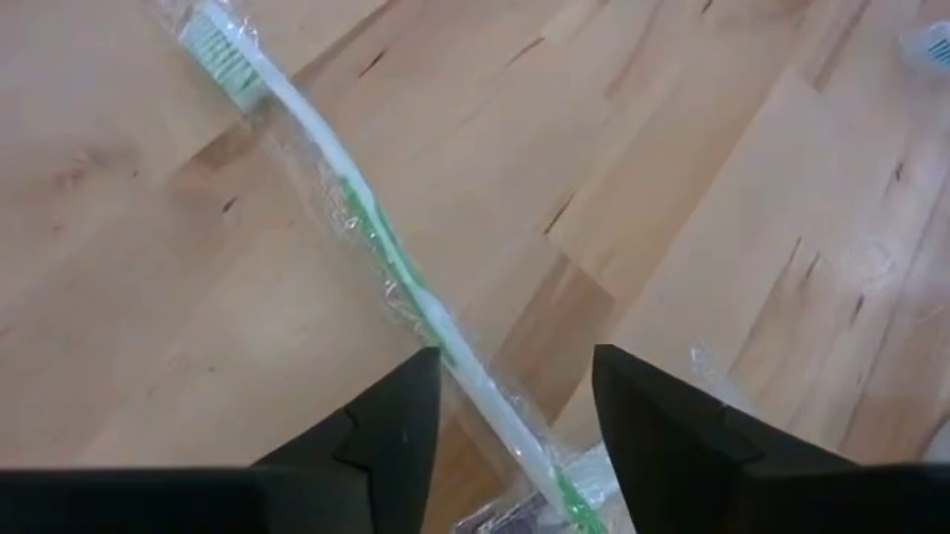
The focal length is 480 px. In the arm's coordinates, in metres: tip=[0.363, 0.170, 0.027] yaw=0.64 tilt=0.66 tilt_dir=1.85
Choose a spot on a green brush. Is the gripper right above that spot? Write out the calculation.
Green brush: at (377, 229)
Going straight down, the gripper lands at: (481, 366)
Gap right in the picture ≈ -0.032 m
Gap up in the picture ≈ 0.039 m
Picture right, in the arm's axes = (cos(yaw), sin(yaw)) = (cos(0.64), sin(0.64)) = (0.802, 0.597)
Picture up, in the arm's axes = (-sin(yaw), cos(yaw)) = (-0.597, 0.802)
Move = gap right × picture right + gap up × picture up = -0.032 × (0.802, 0.597) + 0.039 × (-0.597, 0.802) = (-0.049, 0.012) m
Target = tip + move = (0.363, 0.170) + (-0.049, 0.012) = (0.314, 0.182) m
Length of the move = √((-0.049)² + 0.012²) = 0.050 m
Lined up (within 0.02 m)? 0.050 ≥ 0.02, so no
